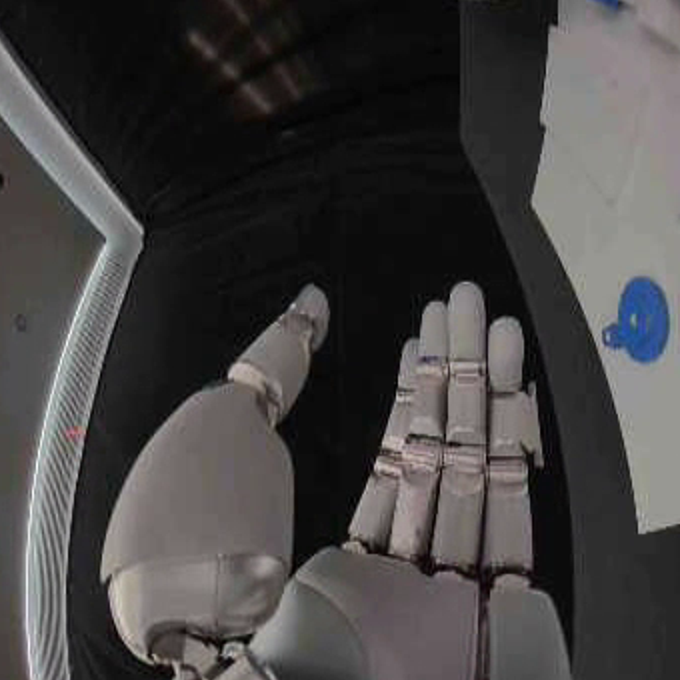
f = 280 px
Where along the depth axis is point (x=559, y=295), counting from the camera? Roughly 0.320 meters
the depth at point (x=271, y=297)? Roughly 0.918 meters
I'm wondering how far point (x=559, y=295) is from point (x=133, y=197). Roughly 2.015 meters
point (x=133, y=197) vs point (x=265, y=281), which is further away Point (x=133, y=197)
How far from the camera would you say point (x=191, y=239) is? Roughly 1.252 meters
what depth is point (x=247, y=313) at Roughly 0.921 meters
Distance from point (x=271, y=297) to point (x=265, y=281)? Roughly 0.075 meters
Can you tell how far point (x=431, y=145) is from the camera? Roughly 1.055 meters
